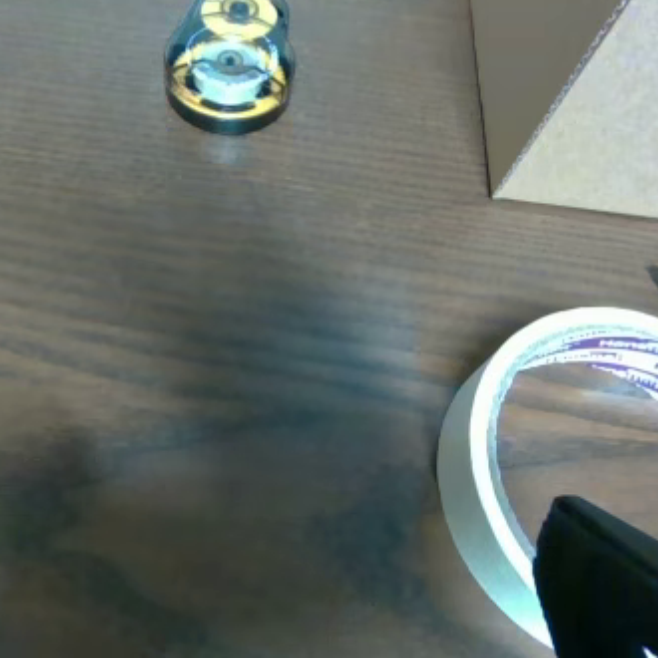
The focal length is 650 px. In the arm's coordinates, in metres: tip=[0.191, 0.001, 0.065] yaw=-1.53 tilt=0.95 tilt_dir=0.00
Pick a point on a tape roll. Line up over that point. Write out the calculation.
Tape roll: pixel (617, 339)
Going straight down, the gripper lands at: (209, 578)
Error right in the image: about 0.114 m
Error up in the image: about 0.062 m
Image right, in the arm's axes = (cos(yaw), sin(yaw)) = (cos(-1.53), sin(-1.53)) = (0.041, -0.999)
Image up, in the arm's axes = (-sin(yaw), cos(yaw)) = (0.999, 0.041)
Move = error right * image right + error up * image up = 0.114 * (0.041, -0.999) + 0.062 * (0.999, 0.041) = (0.067, -0.111) m
Target = tip + move = (0.191, 0.001) + (0.067, -0.111) = (0.258, -0.110) m
Distance to move = sqrt(0.067^2 + (-0.111)^2) = 0.130 m
Lined up to begin with (within 0.02 m)? 0.130 >= 0.02, so no
